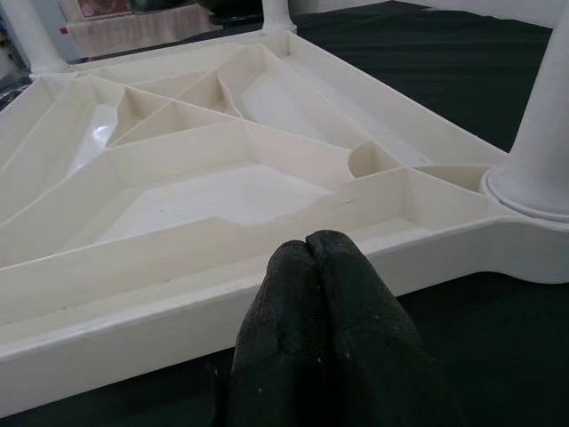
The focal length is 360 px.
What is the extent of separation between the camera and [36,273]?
0.15 meters

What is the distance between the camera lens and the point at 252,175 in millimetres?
246

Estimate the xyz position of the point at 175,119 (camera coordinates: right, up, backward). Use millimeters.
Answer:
(-85, 72, -279)

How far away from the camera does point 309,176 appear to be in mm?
226

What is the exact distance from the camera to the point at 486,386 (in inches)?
5.15

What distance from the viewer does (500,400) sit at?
0.13 m

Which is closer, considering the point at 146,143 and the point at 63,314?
the point at 63,314

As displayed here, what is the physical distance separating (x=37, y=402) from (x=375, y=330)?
0.14 meters

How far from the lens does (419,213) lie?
0.592 feet

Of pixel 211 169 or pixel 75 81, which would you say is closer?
pixel 211 169

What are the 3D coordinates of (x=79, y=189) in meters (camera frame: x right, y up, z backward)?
(-0.119, 0.014, -0.208)

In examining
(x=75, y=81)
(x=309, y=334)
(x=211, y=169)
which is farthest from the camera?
(x=75, y=81)

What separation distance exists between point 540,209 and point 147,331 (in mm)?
166

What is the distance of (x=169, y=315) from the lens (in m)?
0.13

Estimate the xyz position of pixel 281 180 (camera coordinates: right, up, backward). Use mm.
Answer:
(-3, 22, -237)

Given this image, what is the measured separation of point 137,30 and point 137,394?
1200 mm

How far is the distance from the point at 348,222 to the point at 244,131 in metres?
0.10

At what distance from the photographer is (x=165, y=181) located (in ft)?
0.82

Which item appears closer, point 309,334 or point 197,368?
point 309,334

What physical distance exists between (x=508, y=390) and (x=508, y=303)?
3.8 cm

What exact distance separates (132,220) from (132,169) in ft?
0.13

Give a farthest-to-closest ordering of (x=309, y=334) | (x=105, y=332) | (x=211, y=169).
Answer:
(x=211, y=169) > (x=105, y=332) > (x=309, y=334)

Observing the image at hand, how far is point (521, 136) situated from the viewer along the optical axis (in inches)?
6.19
